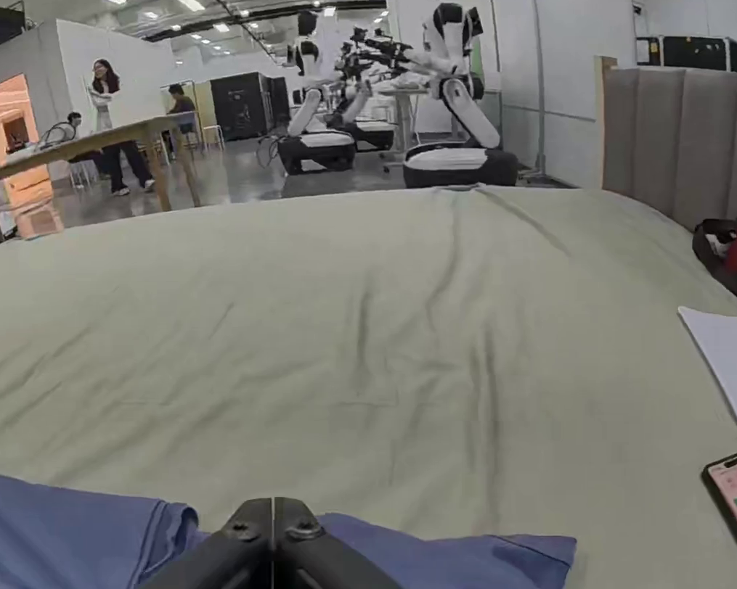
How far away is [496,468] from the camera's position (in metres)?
0.277

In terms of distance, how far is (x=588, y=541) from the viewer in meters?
0.218

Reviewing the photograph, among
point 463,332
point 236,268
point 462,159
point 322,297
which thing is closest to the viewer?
point 463,332

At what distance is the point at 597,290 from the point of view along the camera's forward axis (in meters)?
0.524

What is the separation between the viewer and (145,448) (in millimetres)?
283

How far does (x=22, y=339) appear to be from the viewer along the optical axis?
43.9cm

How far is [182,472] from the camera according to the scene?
0.264 metres

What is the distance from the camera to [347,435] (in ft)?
1.012

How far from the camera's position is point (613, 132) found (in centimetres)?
95.3

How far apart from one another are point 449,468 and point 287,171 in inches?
146.13

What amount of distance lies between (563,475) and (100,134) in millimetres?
1990

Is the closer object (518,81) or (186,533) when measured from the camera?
(186,533)

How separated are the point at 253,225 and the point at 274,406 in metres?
0.586

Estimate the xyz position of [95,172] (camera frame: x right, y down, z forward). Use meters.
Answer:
(-4.269, -2.106, 5.455)

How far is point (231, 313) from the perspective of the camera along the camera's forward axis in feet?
1.603

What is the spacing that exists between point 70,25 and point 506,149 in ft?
22.483

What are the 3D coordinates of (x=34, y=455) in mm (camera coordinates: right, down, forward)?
(-286, 141, 257)

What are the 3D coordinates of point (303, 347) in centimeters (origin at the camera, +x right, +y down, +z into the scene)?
(-6.6, 5.4, 42.1)

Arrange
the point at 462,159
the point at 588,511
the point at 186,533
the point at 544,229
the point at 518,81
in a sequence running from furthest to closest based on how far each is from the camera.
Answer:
the point at 518,81 → the point at 462,159 → the point at 544,229 → the point at 588,511 → the point at 186,533

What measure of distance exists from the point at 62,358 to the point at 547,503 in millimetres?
523

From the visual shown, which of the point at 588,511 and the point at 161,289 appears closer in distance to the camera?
the point at 588,511

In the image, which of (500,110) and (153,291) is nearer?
(153,291)

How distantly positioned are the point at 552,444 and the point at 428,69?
7.520 ft
